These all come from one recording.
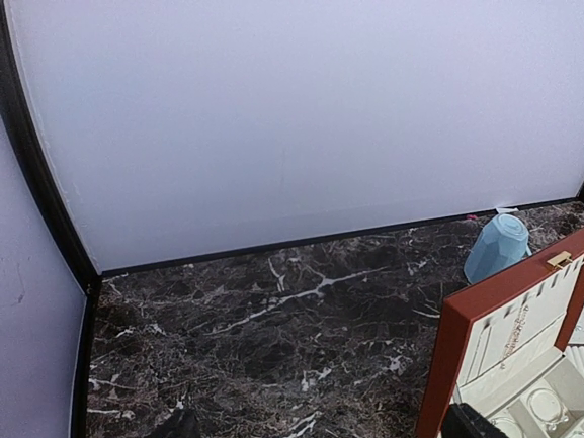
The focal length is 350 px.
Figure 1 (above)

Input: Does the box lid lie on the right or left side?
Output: Right.
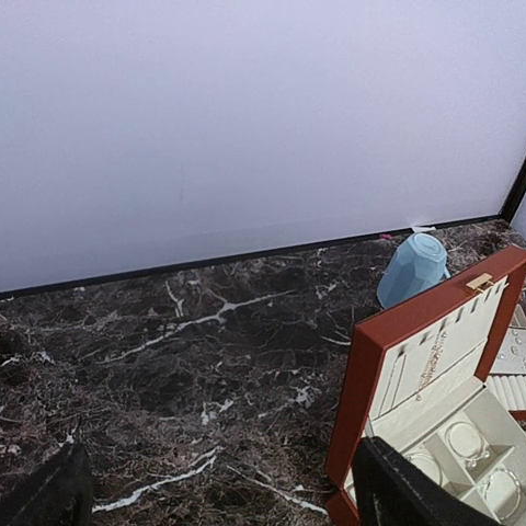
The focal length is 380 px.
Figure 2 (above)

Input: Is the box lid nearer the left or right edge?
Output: Right.
